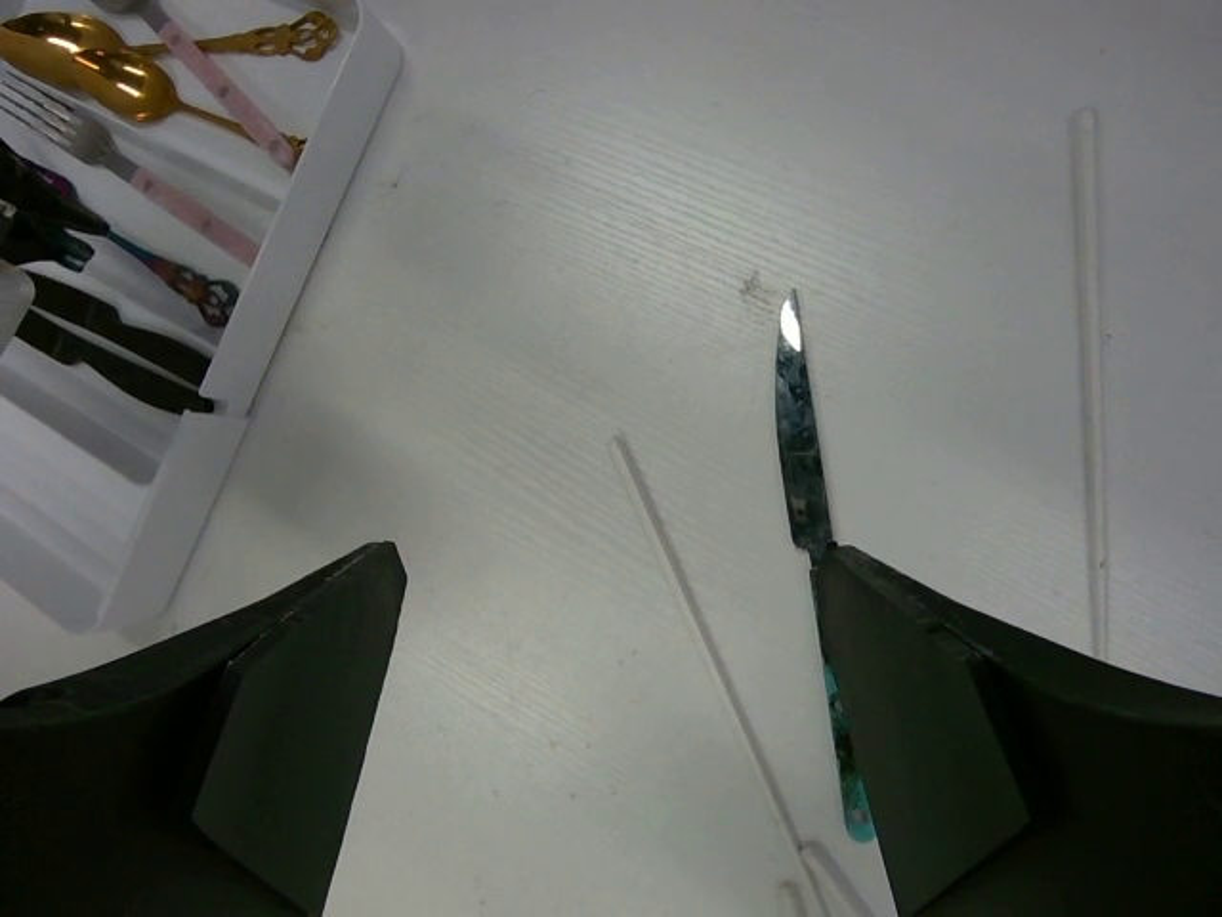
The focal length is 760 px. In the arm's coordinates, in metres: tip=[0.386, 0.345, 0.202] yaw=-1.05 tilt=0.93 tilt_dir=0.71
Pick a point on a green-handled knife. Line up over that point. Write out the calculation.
Green-handled knife: pixel (804, 478)
Where the gripper would land: (720, 524)
Gap right in the image ≈ 0.036 m
Gap up in the image ≈ 0.019 m
Image right, in the arm's axes = (cos(yaw), sin(yaw)) = (cos(-1.05), sin(-1.05)) = (0.498, -0.867)
Image up, in the arm's axes = (-sin(yaw), cos(yaw)) = (0.867, 0.498)
Move = gap right × image right + gap up × image up = 0.036 × (0.498, -0.867) + 0.019 × (0.867, 0.498) = (0.034, -0.022) m
New position = tip + move = (0.386, 0.345) + (0.034, -0.022) = (0.420, 0.323) m
Length of the move = √(0.034² + (-0.022)²) = 0.040 m
Lined up to begin with (within 0.02 m)? 0.040 ≥ 0.02, so no
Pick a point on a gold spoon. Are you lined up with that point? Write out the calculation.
Gold spoon: pixel (125, 81)
Where the gripper would land: (720, 524)
Gap right in the image ≈ -0.312 m
Gap up in the image ≈ 0.239 m
Image right, in the arm's axes = (cos(yaw), sin(yaw)) = (cos(-1.05), sin(-1.05)) = (0.498, -0.867)
Image up, in the arm's axes = (-sin(yaw), cos(yaw)) = (0.867, 0.498)
Move = gap right × image right + gap up × image up = -0.312 × (0.498, -0.867) + 0.239 × (0.867, 0.498) = (0.052, 0.390) m
New position = tip + move = (0.386, 0.345) + (0.052, 0.390) = (0.438, 0.735) m
Length of the move = √(0.052² + 0.390²) = 0.393 m
Lined up (within 0.02 m)? 0.393 ≥ 0.02, so no
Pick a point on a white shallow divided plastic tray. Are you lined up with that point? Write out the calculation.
White shallow divided plastic tray: pixel (111, 478)
Where the gripper would land: (720, 524)
Gap right in the image ≈ -0.342 m
Gap up in the image ≈ 0.025 m
Image right, in the arm's axes = (cos(yaw), sin(yaw)) = (cos(-1.05), sin(-1.05)) = (0.498, -0.867)
Image up, in the arm's axes = (-sin(yaw), cos(yaw)) = (0.867, 0.498)
Move = gap right × image right + gap up × image up = -0.342 × (0.498, -0.867) + 0.025 × (0.867, 0.498) = (-0.149, 0.309) m
New position = tip + move = (0.386, 0.345) + (-0.149, 0.309) = (0.237, 0.654) m
Length of the move = √((-0.149)² + 0.309²) = 0.343 m
Lined up (within 0.02 m)? 0.343 ≥ 0.02, so no
